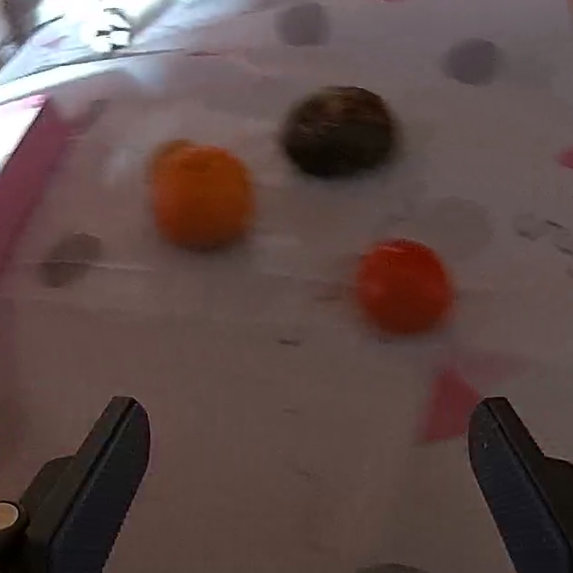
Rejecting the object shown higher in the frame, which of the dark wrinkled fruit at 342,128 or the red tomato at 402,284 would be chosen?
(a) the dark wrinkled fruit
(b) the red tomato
b
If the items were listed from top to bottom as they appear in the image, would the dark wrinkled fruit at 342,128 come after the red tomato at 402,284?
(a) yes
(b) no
b
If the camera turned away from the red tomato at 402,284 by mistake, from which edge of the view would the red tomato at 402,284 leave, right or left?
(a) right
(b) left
a
